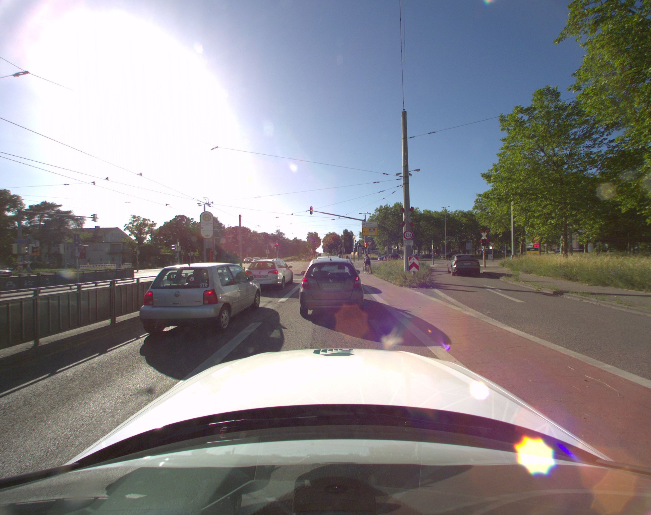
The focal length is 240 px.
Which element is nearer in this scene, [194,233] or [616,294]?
[616,294]

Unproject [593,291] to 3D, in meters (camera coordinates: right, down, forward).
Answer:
(9.94, 1.31, 9.17)

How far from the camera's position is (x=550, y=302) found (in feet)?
25.9

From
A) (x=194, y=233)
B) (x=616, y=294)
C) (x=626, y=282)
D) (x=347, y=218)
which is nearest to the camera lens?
(x=616, y=294)

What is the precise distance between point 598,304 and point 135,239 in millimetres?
78884

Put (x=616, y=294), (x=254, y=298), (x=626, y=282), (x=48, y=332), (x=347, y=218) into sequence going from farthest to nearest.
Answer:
(x=347, y=218) > (x=626, y=282) > (x=616, y=294) > (x=254, y=298) > (x=48, y=332)

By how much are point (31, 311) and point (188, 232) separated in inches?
2710

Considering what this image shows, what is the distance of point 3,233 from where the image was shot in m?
56.1

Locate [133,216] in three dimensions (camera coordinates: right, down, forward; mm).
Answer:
(-50314, -9866, 62353)

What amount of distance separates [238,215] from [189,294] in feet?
33.9

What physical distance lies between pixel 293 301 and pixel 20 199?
306 ft

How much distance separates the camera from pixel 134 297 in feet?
20.5

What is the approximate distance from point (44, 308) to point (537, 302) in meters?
12.2

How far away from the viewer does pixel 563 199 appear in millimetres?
18049

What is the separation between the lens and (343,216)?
94.9ft

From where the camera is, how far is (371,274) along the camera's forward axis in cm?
1977

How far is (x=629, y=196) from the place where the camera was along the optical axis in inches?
772

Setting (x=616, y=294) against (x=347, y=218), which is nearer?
(x=616, y=294)

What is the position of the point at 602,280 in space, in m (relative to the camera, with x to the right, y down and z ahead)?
(11.51, 1.03, 10.30)

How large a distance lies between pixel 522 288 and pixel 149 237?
7015cm

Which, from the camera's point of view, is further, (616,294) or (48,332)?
(616,294)

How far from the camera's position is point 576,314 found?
20.6 ft

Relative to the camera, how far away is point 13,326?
388 cm
